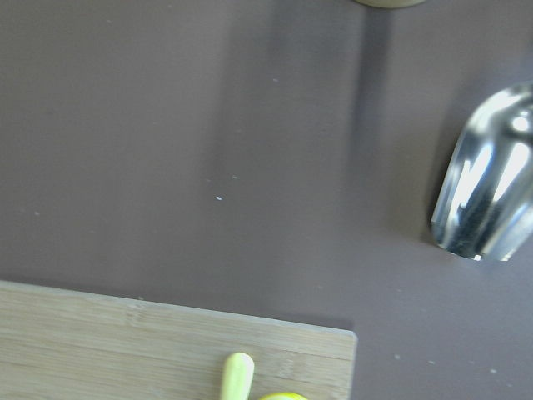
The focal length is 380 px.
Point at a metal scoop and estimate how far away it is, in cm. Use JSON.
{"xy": [481, 218], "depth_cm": 31.4}
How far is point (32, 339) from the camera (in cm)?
32.2
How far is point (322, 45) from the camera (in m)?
0.35
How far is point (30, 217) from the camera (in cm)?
34.9
